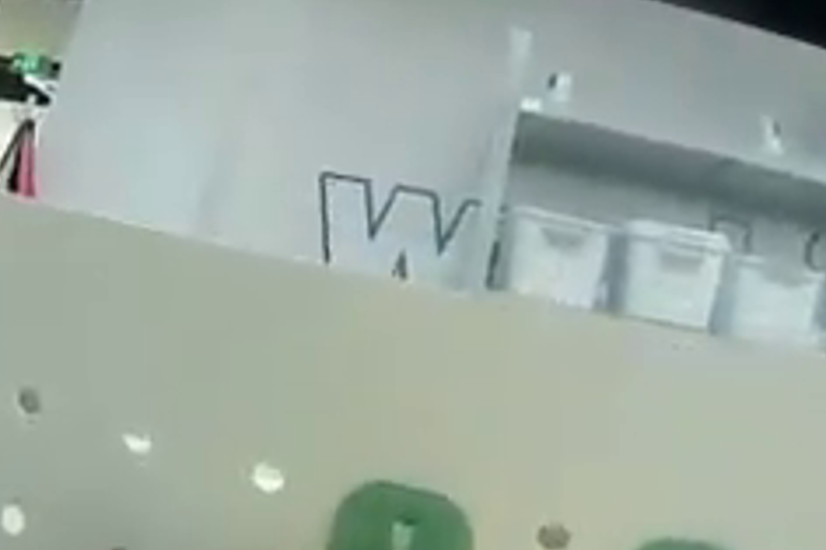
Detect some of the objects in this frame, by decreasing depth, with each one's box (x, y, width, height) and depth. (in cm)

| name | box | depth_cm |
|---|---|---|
| white storage bin | [500, 207, 112, 101] | 202.1 |
| white storage bin | [612, 221, 120, 108] | 194.1 |
| white storage bin | [714, 256, 112, 94] | 192.3 |

